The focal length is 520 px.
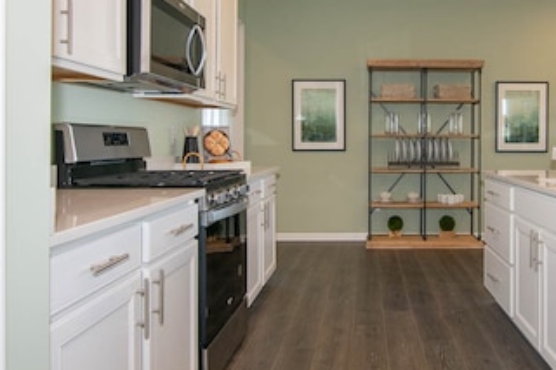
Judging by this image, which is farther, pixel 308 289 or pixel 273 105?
pixel 273 105

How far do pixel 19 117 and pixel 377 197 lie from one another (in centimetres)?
461

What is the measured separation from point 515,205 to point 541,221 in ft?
1.36

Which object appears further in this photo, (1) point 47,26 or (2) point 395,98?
(2) point 395,98

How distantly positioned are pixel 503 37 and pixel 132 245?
472 cm

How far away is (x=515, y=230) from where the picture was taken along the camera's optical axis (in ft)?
8.77

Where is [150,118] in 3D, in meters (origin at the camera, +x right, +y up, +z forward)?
(-0.74, 0.41, 3.35)

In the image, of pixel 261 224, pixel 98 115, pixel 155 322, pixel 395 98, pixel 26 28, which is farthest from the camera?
pixel 395 98

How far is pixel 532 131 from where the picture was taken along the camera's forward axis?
512cm

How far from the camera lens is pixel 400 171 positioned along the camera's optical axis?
5.03 meters

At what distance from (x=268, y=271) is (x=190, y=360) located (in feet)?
5.68

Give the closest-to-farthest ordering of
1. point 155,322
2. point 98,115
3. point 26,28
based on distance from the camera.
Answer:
point 26,28 → point 155,322 → point 98,115

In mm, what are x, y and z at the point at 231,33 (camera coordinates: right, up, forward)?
(-302, 1063, 3695)

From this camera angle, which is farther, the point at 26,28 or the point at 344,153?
the point at 344,153

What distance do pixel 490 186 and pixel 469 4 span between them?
2805mm

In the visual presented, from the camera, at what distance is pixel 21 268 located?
113 centimetres

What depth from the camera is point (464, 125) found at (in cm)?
519

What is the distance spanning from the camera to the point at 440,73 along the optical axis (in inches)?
203

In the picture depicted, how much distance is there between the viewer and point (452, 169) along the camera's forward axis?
4.97 meters

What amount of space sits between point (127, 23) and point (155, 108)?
1.22 metres

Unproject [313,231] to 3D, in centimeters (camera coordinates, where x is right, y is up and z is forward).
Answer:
(41, -48, 556)

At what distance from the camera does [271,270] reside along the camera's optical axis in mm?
4049

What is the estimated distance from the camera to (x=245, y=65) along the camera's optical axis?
18.0ft
